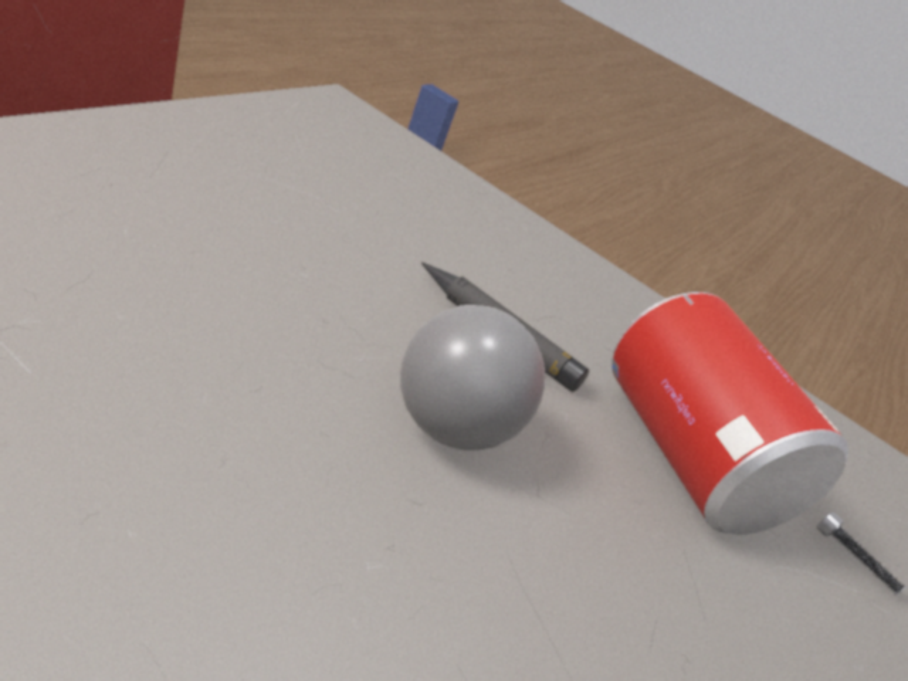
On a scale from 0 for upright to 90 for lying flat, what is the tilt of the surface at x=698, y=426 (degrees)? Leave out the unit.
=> 14
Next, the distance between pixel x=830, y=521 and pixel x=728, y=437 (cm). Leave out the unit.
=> 10.2
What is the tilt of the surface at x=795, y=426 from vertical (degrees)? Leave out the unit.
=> 71
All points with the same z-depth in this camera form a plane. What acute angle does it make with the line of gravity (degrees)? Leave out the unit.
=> 34
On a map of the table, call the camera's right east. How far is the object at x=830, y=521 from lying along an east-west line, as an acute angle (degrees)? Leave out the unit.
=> 53
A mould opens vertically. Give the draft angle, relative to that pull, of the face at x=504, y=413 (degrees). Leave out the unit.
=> 14
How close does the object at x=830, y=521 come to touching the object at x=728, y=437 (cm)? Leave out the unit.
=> 2.6
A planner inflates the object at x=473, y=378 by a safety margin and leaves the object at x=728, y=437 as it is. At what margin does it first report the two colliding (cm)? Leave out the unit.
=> 6.7
